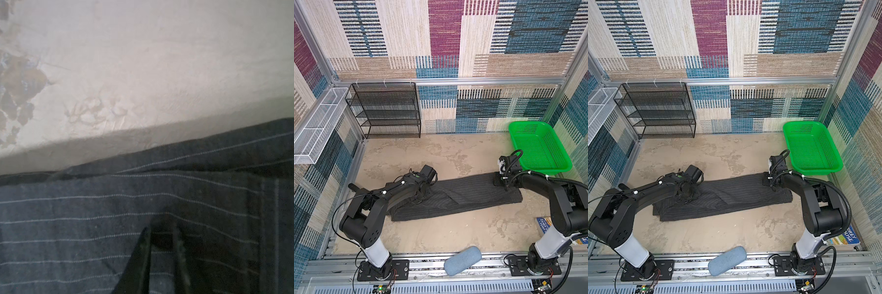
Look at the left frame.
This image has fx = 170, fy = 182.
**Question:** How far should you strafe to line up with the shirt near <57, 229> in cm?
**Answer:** left by 7

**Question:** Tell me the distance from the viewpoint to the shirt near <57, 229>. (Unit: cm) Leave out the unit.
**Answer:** 11

